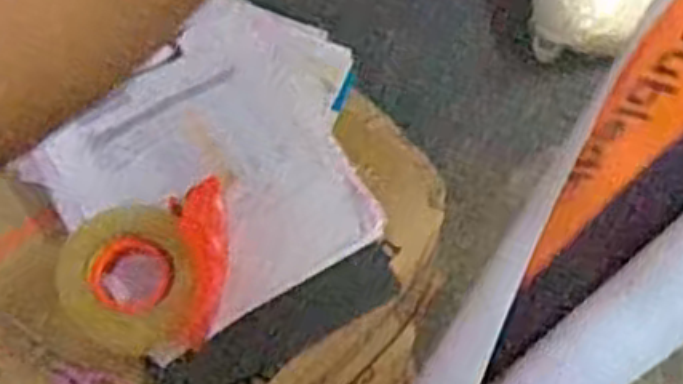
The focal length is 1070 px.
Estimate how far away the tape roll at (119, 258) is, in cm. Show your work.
Edges: (124, 208), (124, 358)
Physical size ~ 13.9 cm
Apparent size = 358 - 208 = 150 px
Distance from the camera = focal length * physical size / apparent size = 1070 * 13.9 / 150 = 99.2 cm
